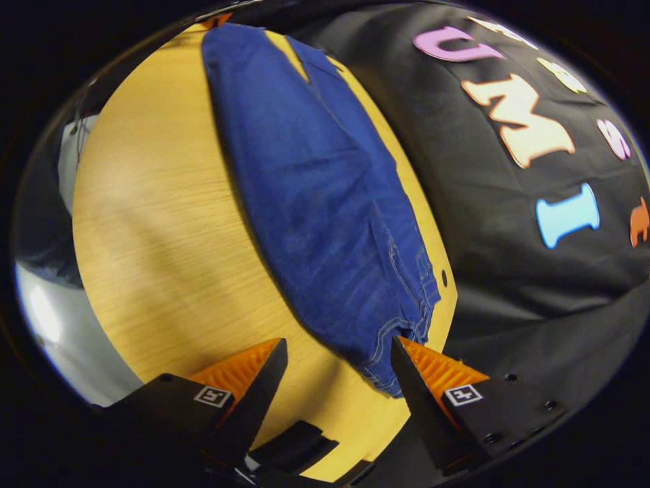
What's the camera depth reading for the jeans at (319, 196)?
I'd estimate 216 mm.

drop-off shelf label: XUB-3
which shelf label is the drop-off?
XUB-3

What is the distance between the camera and the point at (515, 285)?
That's 553 mm.

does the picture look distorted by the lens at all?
yes, strong fisheye curve with dark corners

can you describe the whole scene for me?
a pair of dark blue jeans is laid out lengthwise on a light wooden table, with two black and orange gripper fingers near the bottom end. to the right there's black fabric with colourful cut-out letters on it, including a u, an m and an i. the view is rounded, with black around the edges.

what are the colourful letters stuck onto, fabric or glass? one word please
fabric

